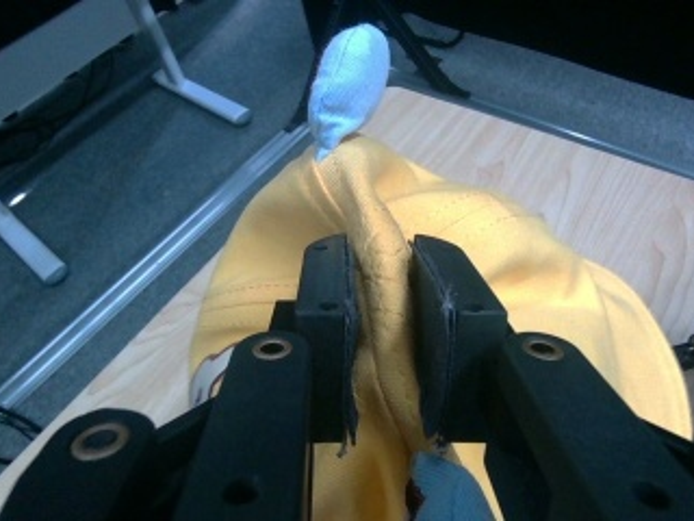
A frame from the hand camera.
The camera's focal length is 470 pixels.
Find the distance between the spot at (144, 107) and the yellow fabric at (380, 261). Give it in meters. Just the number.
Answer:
1.80
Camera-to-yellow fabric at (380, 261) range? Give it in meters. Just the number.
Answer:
0.10
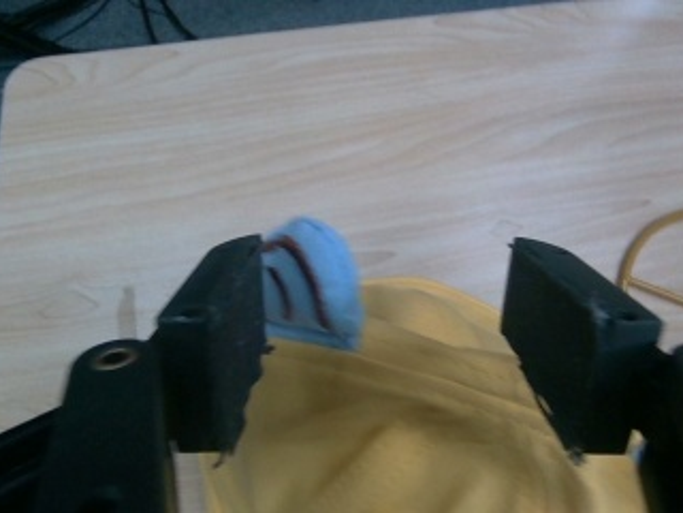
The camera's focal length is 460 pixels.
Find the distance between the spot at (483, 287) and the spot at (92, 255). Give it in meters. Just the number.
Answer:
0.23
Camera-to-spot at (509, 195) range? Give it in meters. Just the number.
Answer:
0.30
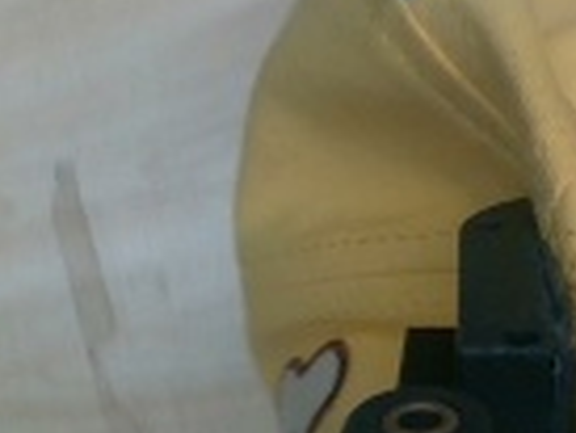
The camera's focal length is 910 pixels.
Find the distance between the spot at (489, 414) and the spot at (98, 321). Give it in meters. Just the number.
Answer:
0.20
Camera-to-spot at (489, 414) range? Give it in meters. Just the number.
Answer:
0.08
